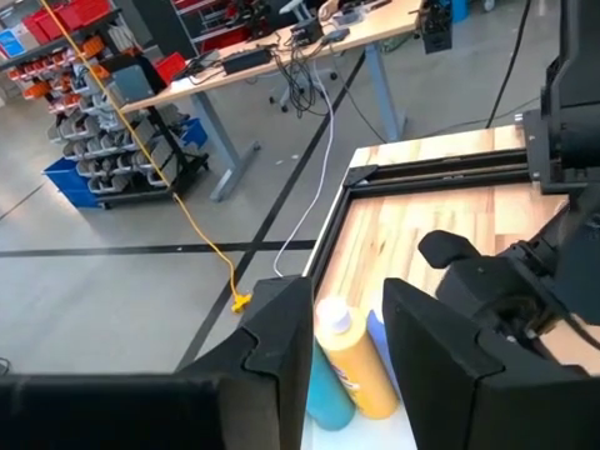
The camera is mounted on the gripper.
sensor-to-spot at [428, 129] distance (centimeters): 253
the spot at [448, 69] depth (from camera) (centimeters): 311
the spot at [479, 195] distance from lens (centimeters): 64
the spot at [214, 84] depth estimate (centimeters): 216
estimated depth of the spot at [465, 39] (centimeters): 344
